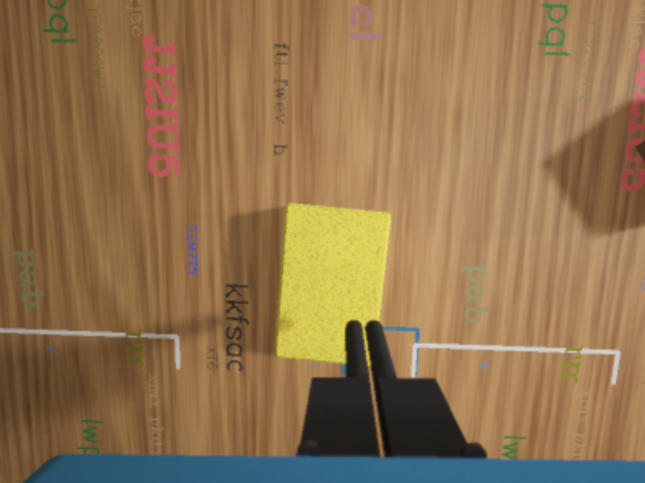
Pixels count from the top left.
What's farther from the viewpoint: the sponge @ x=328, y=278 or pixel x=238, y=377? pixel x=238, y=377
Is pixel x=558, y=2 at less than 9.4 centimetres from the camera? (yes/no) no
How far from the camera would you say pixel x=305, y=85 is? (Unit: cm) ~21.6 centimetres
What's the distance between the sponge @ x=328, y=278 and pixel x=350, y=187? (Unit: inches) ~2.7 inches
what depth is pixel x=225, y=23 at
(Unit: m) ~0.216 metres
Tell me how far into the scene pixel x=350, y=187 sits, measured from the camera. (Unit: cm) ~22.1 centimetres
